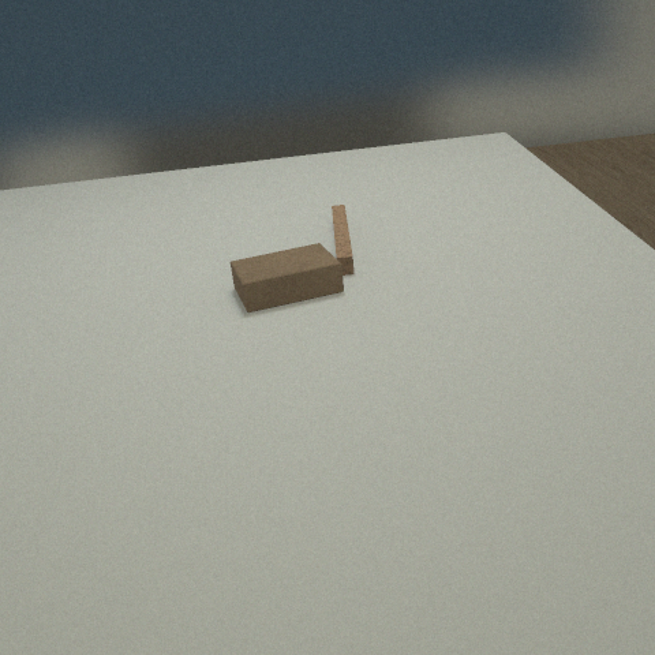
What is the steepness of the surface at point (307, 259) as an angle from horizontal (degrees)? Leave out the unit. 0
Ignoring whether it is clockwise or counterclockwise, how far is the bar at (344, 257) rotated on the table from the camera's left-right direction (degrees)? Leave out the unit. 89
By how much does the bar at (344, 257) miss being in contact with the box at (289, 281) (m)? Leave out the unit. 0.007
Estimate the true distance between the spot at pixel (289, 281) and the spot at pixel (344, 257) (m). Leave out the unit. 0.064
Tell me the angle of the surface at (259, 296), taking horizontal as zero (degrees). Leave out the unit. 90
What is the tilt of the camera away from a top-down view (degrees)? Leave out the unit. 64
